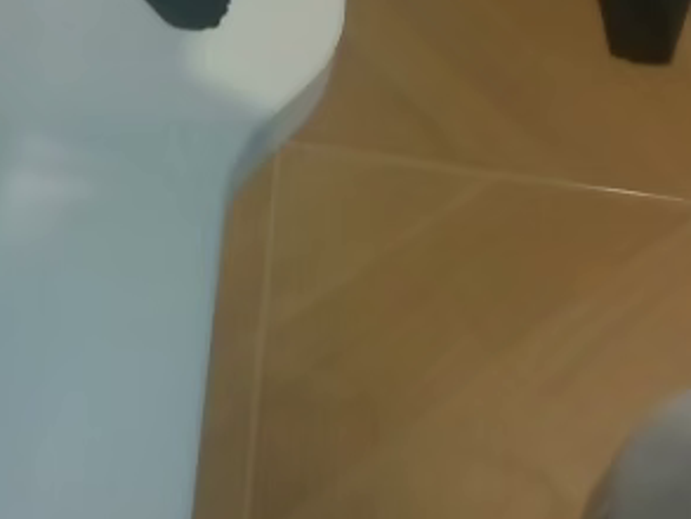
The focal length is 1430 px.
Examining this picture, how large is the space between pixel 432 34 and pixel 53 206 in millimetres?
1113

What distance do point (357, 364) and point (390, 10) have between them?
364 millimetres

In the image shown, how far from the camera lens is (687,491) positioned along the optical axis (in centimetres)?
81.2

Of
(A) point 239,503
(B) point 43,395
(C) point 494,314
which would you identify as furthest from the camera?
(C) point 494,314

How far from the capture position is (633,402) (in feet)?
3.916

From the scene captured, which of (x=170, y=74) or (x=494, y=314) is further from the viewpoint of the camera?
(x=494, y=314)

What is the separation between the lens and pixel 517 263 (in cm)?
123.8

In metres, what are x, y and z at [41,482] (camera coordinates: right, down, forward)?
(-0.050, 0.036, 0.232)

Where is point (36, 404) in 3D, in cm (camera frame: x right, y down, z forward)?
(-5.2, 2.4, 23.7)

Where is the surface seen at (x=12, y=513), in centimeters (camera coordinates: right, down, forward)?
(-5.4, 4.1, 23.0)

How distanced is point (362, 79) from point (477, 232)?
0.592 ft

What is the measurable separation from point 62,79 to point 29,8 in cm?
1.7

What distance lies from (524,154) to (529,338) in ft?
0.595

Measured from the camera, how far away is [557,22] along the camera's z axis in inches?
53.96

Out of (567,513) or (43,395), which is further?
(567,513)

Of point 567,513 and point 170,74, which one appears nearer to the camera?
point 170,74

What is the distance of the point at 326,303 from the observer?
1189 mm

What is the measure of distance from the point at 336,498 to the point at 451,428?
113 mm

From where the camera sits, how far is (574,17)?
137.7 cm

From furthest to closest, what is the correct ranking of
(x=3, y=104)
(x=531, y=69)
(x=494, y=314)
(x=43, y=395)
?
1. (x=531, y=69)
2. (x=494, y=314)
3. (x=3, y=104)
4. (x=43, y=395)

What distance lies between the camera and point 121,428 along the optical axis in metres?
0.238

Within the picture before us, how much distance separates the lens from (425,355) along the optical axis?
1183 mm

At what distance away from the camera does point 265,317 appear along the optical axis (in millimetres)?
1173
